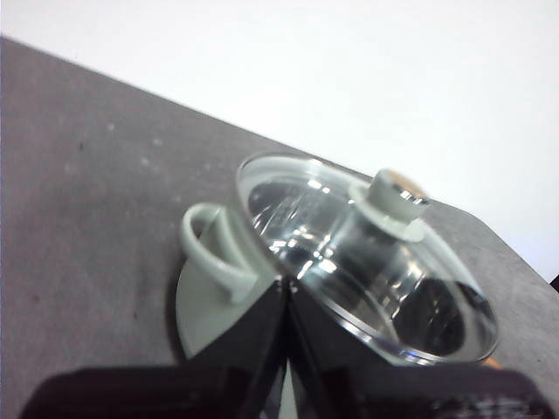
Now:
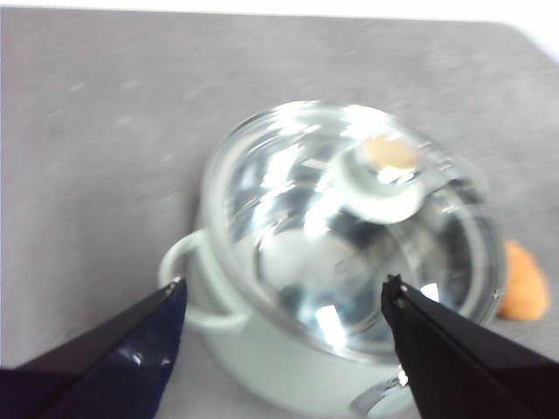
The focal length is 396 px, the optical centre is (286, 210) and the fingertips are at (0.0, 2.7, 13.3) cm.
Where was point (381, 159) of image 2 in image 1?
[401, 184]
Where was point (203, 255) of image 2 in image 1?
[223, 222]
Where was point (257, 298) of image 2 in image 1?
[274, 257]
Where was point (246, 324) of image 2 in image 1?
[252, 286]
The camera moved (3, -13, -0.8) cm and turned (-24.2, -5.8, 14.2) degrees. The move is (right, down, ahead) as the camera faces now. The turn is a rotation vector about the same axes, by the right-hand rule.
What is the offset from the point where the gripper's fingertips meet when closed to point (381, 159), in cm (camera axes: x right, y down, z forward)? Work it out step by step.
In image 1: (401, 184)
Lens distortion: small
With the camera's turn undone = (401, 184) rotated by (24.2, 5.8, -14.2) degrees = (432, -44)
Disparity in y = -44 - 159 = -203 px
Pixels from centre = -44 - 210 = -254 px
Depth = (focal length × move down - pixels from centre × move ahead) / disparity = (396 × (-13) - (-254) × (-0.8)) / (-203) = (-5148 - 203.2) / (-203) = -5351.2 / (-203) = 26.4 cm
Right of the camera = (x - centre x) × depth / focal length = (381 - 286) × 26.4 / 396 = 6.3 cm
Down from the camera = (y - centre y) × depth / focal length = (159 - 210) × 26.4 / 396 = -3.4 cm
From the fingertips = (right, down, depth) - fingertips = (6.3, -3.4, 26.4) - (0.0, 2.7, 13.3) = (6.3, -6.1, 13.1) cm
Would the fingertips close on that exact spot? no
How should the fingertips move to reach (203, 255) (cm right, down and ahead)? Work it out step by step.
In image 1: (223, 222)
Lens distortion: small
With the camera's turn undone = (223, 222) rotated by (24.2, 5.8, -14.2) degrees = (244, 61)
Disparity in y = 61 - 255 = -194 px
Pixels from centre = 61 - 210 = -149 px
Depth = (focal length × move down - pixels from centre × move ahead) / disparity = (396 × (-13) - (-149) × (-0.8)) / (-194) = (-5148 - 119.2) / (-194) = -5267.2 / (-194) = 27.2 cm
Right of the camera = (x - centre x) × depth / focal length = (203 - 286) × 27.2 / 396 = -5.7 cm
Down from the camera = (y - centre y) × depth / focal length = (255 - 210) × 27.2 / 396 = 3.1 cm
From the fingertips = (right, down, depth) - fingertips = (-5.7, 3.1, 27.2) - (0.0, 2.7, 13.3) = (-5.7, 0.4, 13.9) cm
Would the fingertips close on that exact spot? no
